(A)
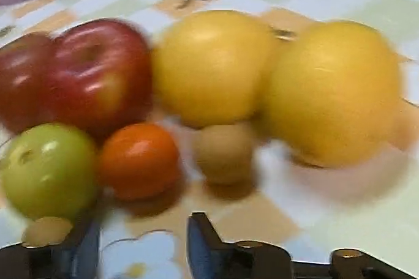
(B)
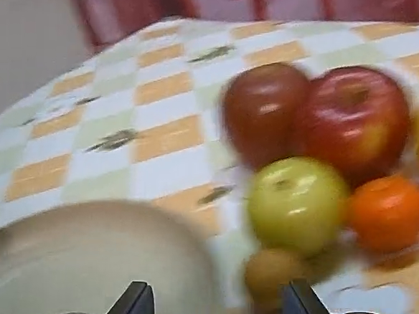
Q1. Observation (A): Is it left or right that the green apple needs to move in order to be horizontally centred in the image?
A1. Right.

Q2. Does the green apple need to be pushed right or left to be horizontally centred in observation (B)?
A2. Left.

